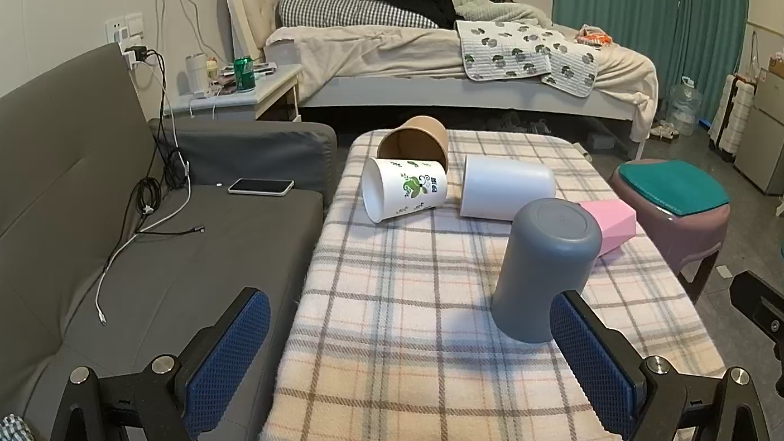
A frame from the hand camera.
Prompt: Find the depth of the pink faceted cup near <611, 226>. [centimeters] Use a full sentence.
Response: The pink faceted cup near <611, 226> has a depth from the camera of 29.8 centimeters.

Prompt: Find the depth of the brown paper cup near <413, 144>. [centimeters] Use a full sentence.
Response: The brown paper cup near <413, 144> has a depth from the camera of 43.0 centimeters.

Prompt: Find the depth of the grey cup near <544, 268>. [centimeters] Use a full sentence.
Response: The grey cup near <544, 268> has a depth from the camera of 21.3 centimeters.

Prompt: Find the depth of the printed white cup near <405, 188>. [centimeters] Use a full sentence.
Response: The printed white cup near <405, 188> has a depth from the camera of 35.9 centimeters.

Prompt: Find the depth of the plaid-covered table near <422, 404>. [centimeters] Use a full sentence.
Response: The plaid-covered table near <422, 404> has a depth from the camera of 20.7 centimeters.

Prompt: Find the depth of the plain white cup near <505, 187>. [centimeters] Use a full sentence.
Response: The plain white cup near <505, 187> has a depth from the camera of 35.4 centimeters.

